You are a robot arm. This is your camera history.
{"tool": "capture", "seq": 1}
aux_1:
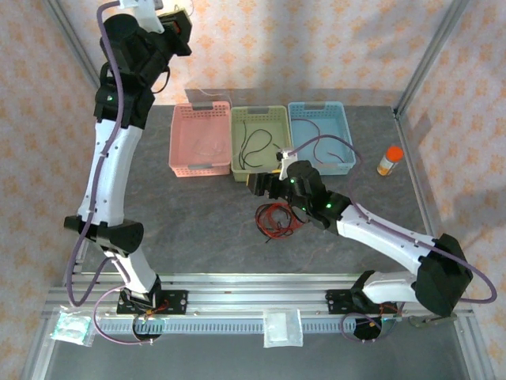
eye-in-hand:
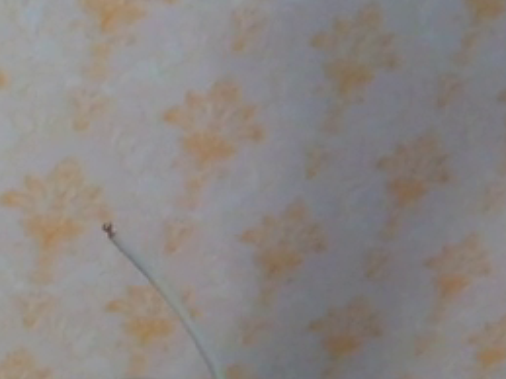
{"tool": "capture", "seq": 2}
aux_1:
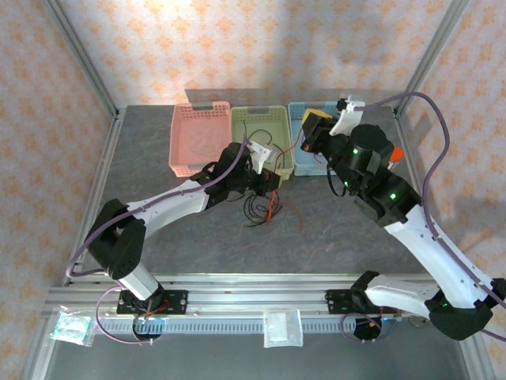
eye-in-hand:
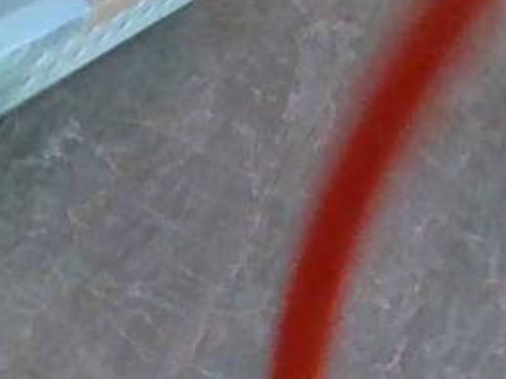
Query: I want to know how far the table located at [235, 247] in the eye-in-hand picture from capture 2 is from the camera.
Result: 33.2 cm
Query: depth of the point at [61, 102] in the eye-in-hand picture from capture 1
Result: 39.4 cm
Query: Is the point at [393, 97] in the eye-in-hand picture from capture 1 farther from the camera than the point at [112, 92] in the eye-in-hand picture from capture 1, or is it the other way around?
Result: the point at [393, 97] in the eye-in-hand picture from capture 1
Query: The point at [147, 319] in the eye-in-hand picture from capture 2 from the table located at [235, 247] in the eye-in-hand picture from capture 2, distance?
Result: 5.5 cm
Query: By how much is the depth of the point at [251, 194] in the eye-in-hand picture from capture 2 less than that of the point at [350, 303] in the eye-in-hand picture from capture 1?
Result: 17.3 cm
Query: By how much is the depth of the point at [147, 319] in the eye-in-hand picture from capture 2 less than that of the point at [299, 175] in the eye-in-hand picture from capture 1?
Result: 17.0 cm
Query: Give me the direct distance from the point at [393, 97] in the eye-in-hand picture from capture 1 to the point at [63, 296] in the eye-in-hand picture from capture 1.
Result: 22.8 cm
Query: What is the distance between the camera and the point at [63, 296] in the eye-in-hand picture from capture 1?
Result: 44.1 cm
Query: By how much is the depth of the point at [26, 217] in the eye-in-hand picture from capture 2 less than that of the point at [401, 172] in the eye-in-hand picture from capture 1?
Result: 20.1 cm
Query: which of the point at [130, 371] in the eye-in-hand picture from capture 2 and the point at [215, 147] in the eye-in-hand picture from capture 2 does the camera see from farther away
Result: the point at [215, 147] in the eye-in-hand picture from capture 2
